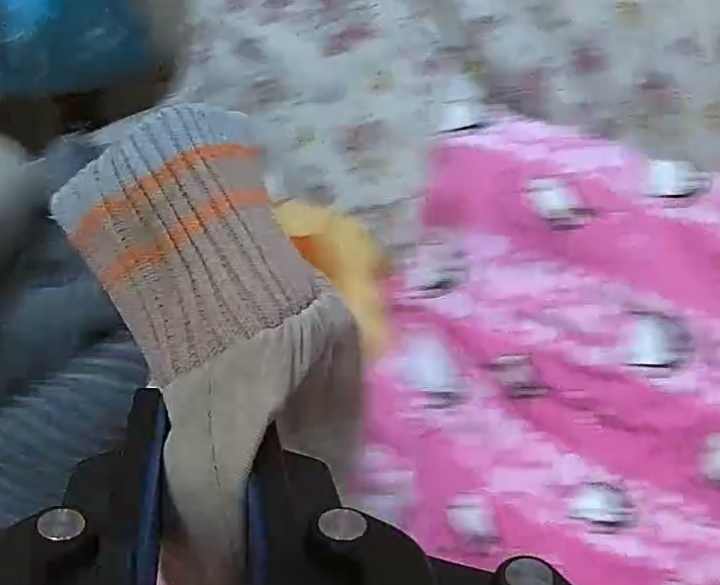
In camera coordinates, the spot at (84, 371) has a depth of 23.3 centimeters.
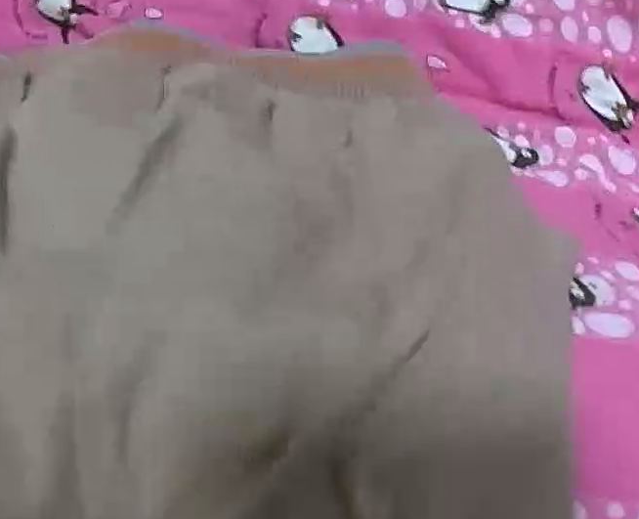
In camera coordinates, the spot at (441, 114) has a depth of 25.6 centimeters.
